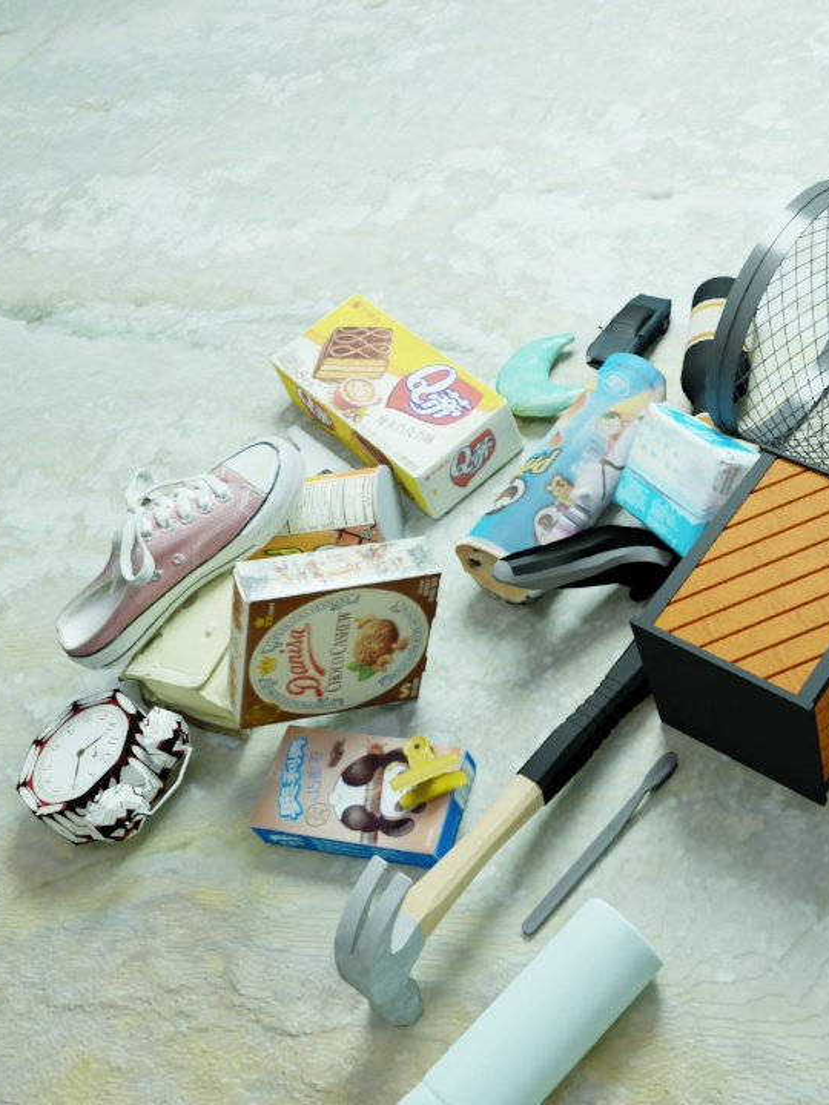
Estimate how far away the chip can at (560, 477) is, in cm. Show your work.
Edges: (656, 370), (482, 588)
True size parallel to the image plane ~ 23.1 cm
Size in the image = sqrt((656 - 482)**2 + (588 - 370)**2) = 279 px
Focal length ~ 1410 px
Depth = focal length * true size / size in the image = 1410 * 23.1 / 279 = 116.7 cm
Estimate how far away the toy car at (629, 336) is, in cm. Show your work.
Edges: (662, 298), (597, 369)
True size parallel to the image plane ~ 8.6 cm
Size in the image = sqrt((662 - 597)**2 + (369 - 298)**2) = 96 px
Depth = focal length * true size / size in the image = 1410 * 8.6 / 96 = 126.3 cm
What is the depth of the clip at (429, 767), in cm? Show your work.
Edges: (391, 787), (460, 757)
True size parallel to the image plane ~ 5.4 cm
Size in the image = sqrt((460 - 391)**2 + (787 - 757)**2) = 75 px
Depth = focal length * true size / size in the image = 1410 * 5.4 / 75 = 101.5 cm
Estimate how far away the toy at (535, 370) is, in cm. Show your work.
Edges: (494, 386), (580, 386)
True size parallel to the image plane ~ 7.7 cm
Size in the image = 580 - 494 = 86 px
Depth = focal length * true size / size in the image = 1410 * 7.7 / 86 = 126.2 cm
